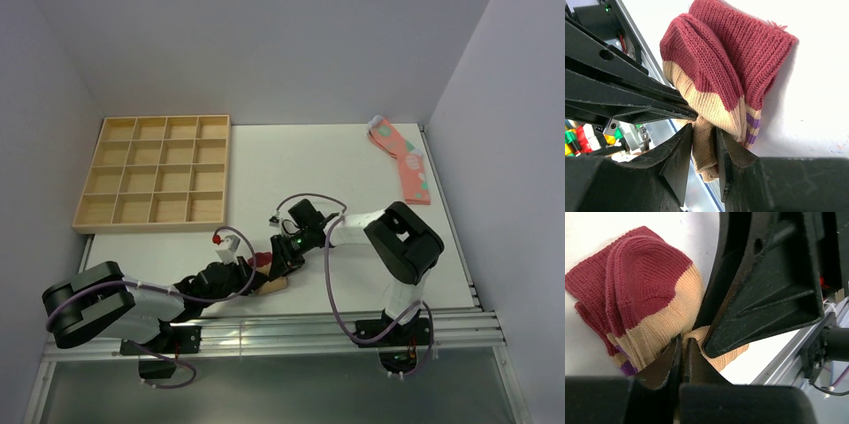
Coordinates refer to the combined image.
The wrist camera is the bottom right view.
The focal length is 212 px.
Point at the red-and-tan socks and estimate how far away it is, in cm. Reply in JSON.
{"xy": [639, 288], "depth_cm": 12.4}
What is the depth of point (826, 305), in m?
0.470
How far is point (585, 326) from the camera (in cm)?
12.8
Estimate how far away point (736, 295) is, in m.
0.125
